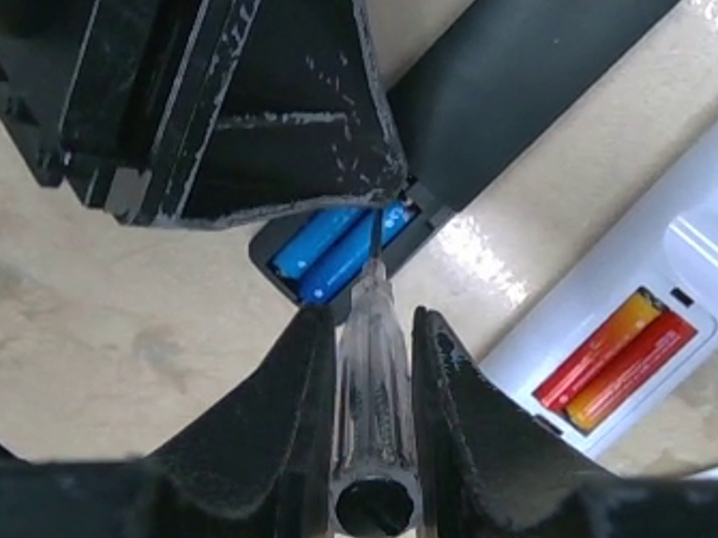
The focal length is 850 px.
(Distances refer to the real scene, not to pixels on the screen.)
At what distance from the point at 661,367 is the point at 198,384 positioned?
5.73 inches

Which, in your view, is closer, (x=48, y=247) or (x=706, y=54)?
(x=706, y=54)

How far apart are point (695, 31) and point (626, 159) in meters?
0.039

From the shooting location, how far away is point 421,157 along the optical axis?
230 mm

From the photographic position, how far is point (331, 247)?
246 millimetres

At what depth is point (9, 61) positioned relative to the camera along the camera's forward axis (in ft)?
0.514

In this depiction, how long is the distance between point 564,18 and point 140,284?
0.501 ft

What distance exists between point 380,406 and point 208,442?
0.038m

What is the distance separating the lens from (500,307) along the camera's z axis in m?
0.256

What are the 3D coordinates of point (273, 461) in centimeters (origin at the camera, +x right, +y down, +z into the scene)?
(-0.8, 1.8, 8.1)

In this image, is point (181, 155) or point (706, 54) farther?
point (706, 54)

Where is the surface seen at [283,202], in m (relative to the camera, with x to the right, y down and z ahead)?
(-0.017, -0.015, 0.190)

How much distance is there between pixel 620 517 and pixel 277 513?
0.111 feet

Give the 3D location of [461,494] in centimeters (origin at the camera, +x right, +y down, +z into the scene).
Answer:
(0.9, 1.9, 7.1)

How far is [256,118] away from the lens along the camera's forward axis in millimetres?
174

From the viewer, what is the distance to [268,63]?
17.0 cm

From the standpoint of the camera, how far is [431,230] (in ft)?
0.783

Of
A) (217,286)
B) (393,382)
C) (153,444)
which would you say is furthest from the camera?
(153,444)

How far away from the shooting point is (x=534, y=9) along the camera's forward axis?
209mm

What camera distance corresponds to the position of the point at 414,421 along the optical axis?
114 millimetres

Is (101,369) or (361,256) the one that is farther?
(101,369)

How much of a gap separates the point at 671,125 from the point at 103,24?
0.523 ft

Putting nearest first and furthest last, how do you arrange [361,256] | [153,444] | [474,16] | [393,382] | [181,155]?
1. [393,382]
2. [181,155]
3. [474,16]
4. [361,256]
5. [153,444]
